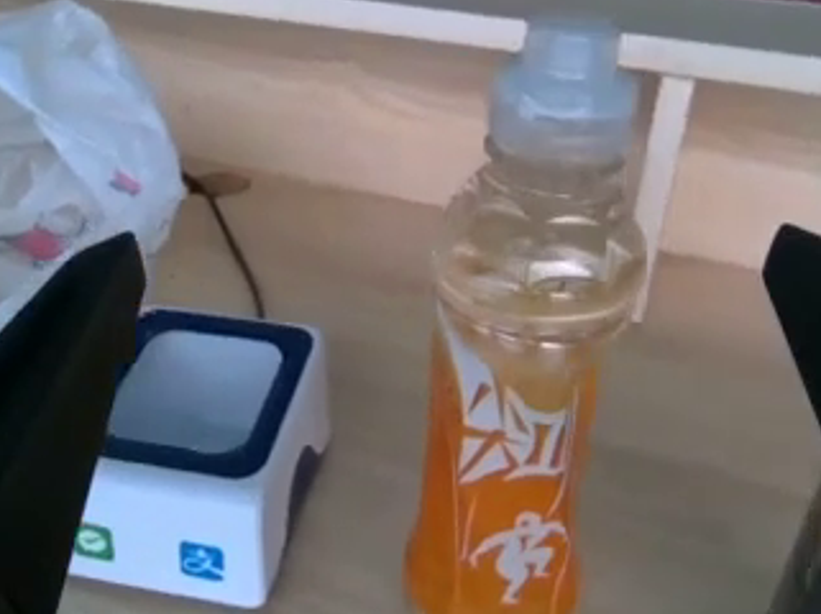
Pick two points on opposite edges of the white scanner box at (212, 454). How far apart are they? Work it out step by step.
Physical size ≈ 12.2 cm
Opposite edges: (174, 592), (250, 321)
Size in pixels = √((250 − 174)² + (592 − 321)²) = 281 px
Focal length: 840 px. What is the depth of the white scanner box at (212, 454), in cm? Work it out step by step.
Depth = focal length × physical size / size in pixels = 840 × 12.2 / 281 = 36.5 cm
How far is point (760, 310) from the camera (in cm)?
53.6
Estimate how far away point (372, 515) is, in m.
0.386
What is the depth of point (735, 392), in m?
0.467
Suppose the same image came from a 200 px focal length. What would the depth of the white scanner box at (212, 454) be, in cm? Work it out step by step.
Depth = focal length × physical size / size in pixels = 200 × 12.2 / 281 = 8.7 cm
